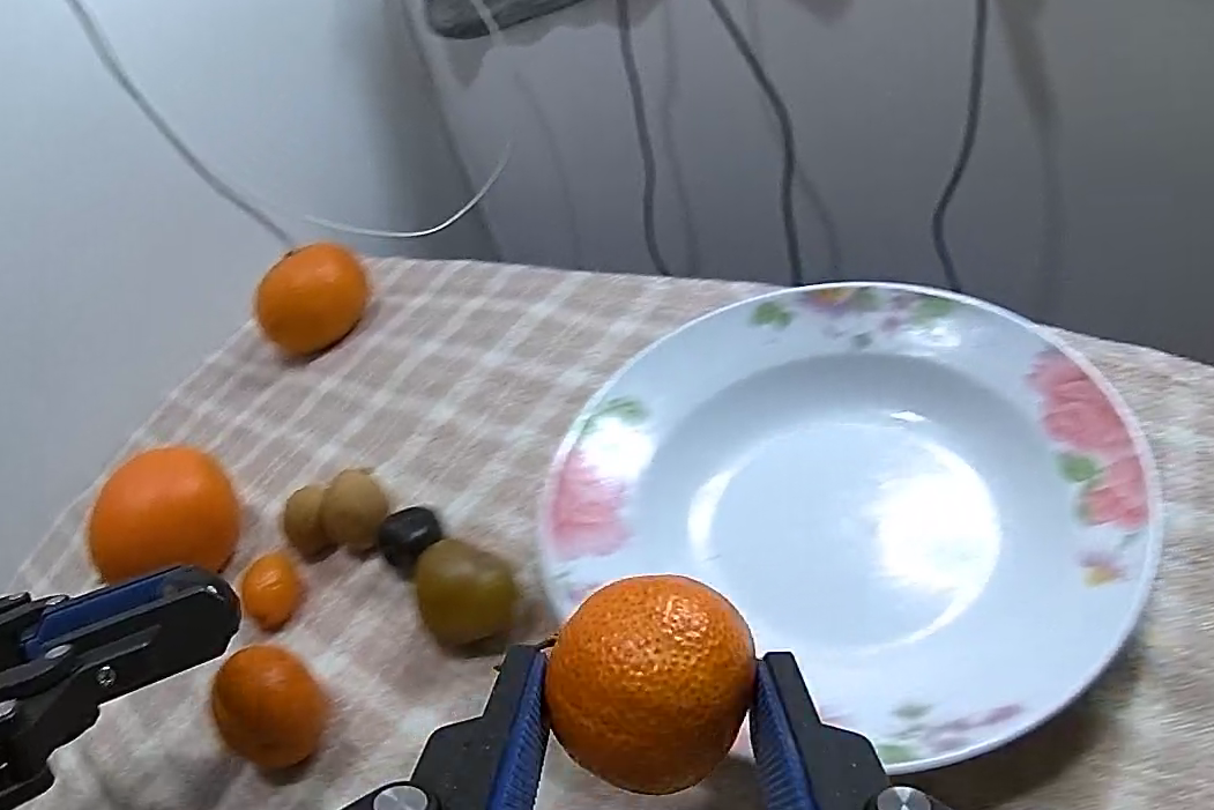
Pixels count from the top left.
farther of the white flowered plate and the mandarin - The white flowered plate
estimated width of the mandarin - 3.3 centimeters
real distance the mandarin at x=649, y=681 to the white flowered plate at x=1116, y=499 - 14.6 centimeters
